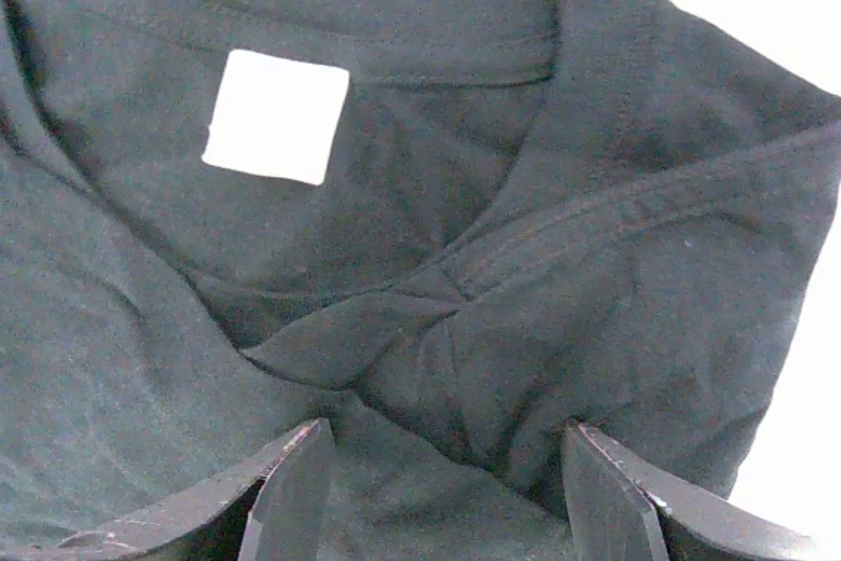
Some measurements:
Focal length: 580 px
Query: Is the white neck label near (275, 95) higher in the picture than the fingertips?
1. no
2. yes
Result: 2. yes
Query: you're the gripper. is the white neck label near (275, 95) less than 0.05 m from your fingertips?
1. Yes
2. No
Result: 2. No
